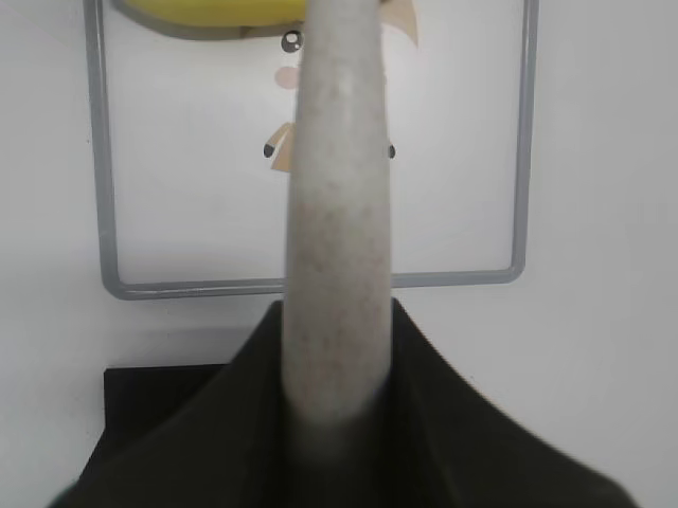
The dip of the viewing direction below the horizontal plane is 77°.
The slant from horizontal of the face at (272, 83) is 0°.
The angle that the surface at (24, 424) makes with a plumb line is 90°.
